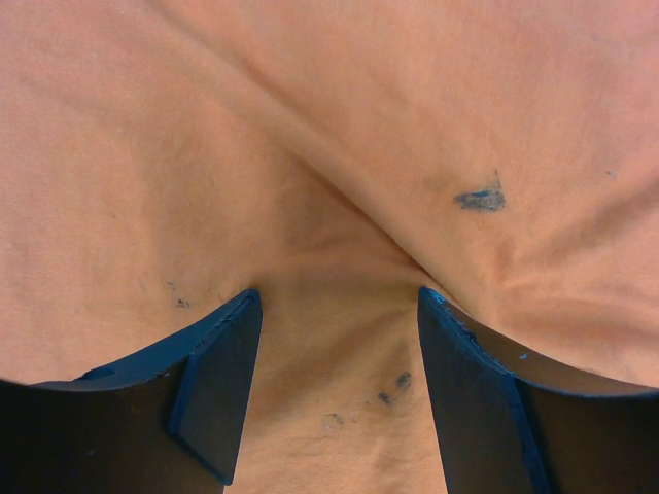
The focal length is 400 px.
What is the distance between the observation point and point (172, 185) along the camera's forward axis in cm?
14.1

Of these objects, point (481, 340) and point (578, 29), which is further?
point (578, 29)

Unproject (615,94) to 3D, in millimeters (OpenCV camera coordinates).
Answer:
(105, -57, 149)

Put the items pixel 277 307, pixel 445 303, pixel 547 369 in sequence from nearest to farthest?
pixel 547 369
pixel 445 303
pixel 277 307

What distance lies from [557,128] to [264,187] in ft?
0.364

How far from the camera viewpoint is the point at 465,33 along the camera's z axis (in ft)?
0.469

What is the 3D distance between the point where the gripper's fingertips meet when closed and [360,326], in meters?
0.014

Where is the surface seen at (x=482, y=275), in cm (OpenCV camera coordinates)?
(5.6, 1.0, 15.1)

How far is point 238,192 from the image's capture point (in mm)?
143

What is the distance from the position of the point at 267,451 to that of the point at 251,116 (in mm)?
124

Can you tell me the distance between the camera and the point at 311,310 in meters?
0.149

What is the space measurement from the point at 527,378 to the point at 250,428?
11.4 centimetres

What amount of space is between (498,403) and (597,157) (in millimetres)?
122

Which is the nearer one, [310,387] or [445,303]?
[445,303]

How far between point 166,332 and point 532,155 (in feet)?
0.494

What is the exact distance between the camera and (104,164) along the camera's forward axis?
0.454 feet

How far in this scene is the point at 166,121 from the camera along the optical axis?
0.455 ft

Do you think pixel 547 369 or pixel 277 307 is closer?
pixel 547 369

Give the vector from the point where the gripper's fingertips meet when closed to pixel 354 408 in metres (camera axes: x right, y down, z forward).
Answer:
(0.007, 0.042, 0.004)

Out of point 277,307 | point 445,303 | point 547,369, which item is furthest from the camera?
point 277,307

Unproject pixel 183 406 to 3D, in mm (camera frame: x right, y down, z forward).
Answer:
(-30, 31, 79)

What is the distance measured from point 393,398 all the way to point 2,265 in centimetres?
14.9

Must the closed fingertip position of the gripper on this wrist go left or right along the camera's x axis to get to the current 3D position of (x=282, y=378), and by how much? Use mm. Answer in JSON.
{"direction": "left", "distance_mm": 20}

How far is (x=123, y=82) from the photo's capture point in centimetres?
13.6

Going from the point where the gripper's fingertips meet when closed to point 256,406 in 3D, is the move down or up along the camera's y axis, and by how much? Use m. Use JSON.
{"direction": "down", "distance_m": 0.040}

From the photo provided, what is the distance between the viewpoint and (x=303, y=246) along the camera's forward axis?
14.6cm

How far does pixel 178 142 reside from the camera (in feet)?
0.458
